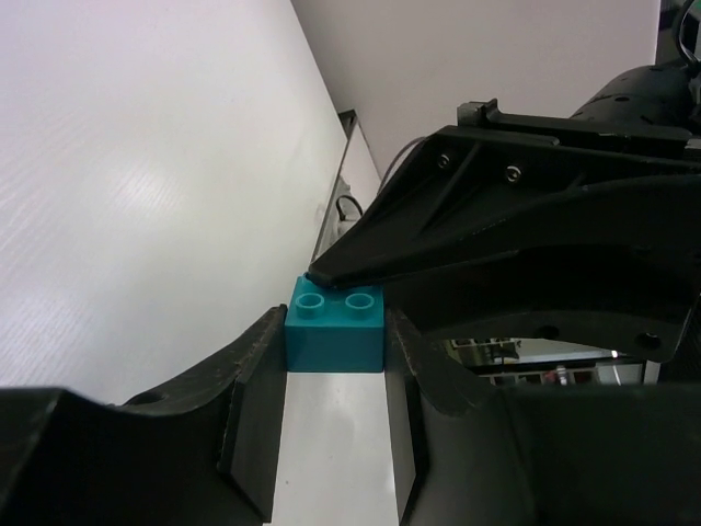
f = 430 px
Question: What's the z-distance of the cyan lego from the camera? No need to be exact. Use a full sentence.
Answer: The distance between the lens and the cyan lego is 13 centimetres.

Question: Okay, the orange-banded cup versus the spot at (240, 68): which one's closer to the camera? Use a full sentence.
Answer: I can't tell, because I don't see any orange-banded cup.

